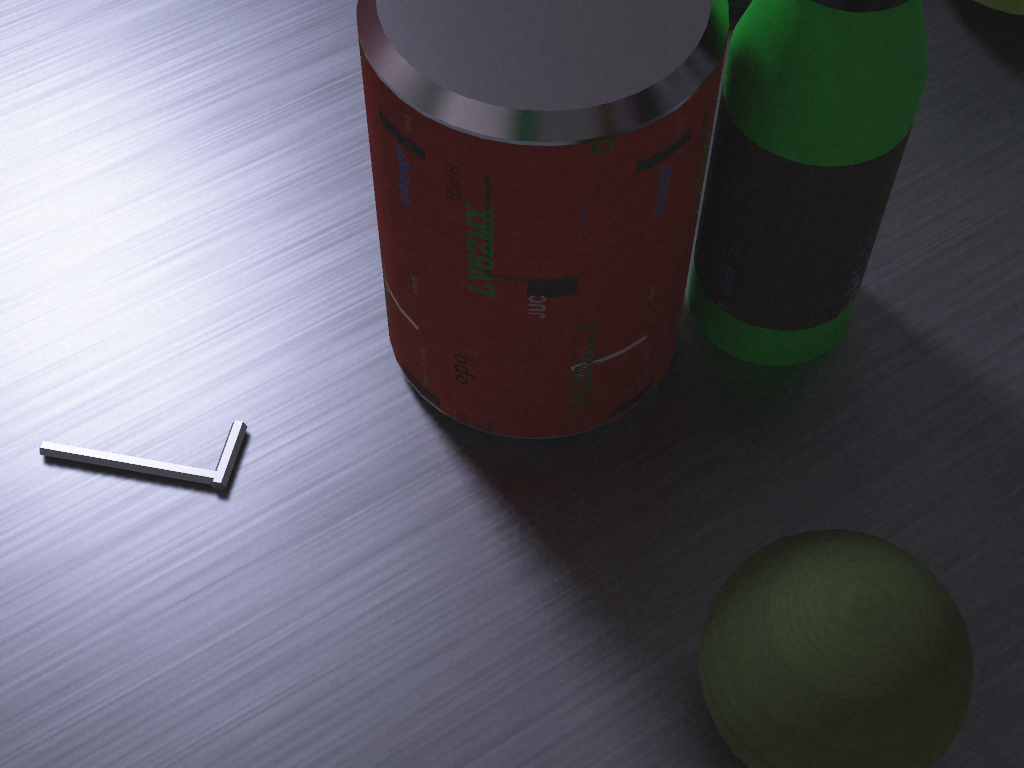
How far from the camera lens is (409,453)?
1.172ft

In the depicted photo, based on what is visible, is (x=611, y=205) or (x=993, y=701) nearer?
(x=611, y=205)

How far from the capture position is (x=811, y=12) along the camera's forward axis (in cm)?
29.1

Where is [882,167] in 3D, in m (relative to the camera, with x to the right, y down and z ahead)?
(0.080, -0.047, 0.319)

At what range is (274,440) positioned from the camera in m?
0.359

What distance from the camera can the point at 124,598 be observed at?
0.335 m

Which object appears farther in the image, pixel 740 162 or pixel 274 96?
pixel 274 96

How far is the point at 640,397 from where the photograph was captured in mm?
359

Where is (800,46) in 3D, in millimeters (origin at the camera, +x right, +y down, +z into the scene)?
(58, -68, 296)

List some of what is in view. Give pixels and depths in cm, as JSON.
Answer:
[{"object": "hex key", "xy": [156, 466], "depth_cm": 35.1}, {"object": "can", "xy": [538, 197], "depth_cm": 28.4}]

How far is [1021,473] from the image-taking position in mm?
355

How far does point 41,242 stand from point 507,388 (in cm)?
14.3

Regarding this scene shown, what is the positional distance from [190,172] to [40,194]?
0.041 meters

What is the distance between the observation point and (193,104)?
424 mm

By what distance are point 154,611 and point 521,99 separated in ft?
0.480

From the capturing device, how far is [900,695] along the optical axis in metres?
0.272

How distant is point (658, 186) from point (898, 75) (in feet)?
0.181

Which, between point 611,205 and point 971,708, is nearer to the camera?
point 611,205
